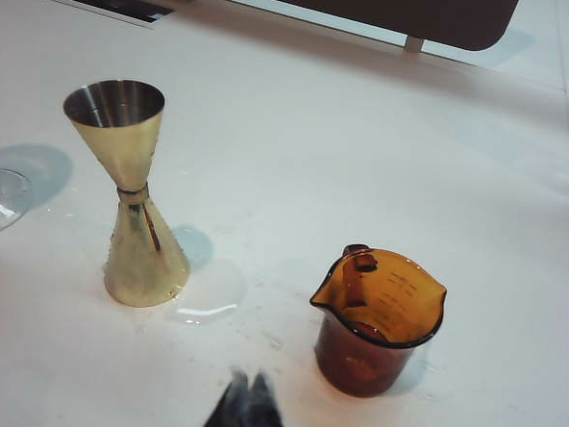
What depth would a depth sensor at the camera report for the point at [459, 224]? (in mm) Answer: 348 mm
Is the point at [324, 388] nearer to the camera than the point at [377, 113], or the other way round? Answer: the point at [324, 388]
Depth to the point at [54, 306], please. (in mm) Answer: 261 mm
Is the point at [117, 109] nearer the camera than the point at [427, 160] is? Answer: yes
